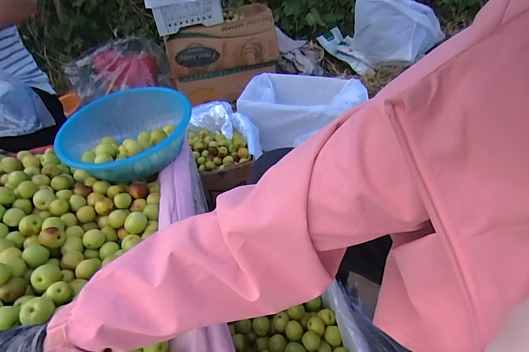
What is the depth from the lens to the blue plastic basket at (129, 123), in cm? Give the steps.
Opposite edges: (56, 134), (187, 134)
True size across the line of sight ≈ 29.1 cm
Size in the image = 187 - 56 = 131 px
Focal length ≈ 320 px
Distance = focal length × true size / size in the image = 320 × 29.1 / 131 = 71.1 cm
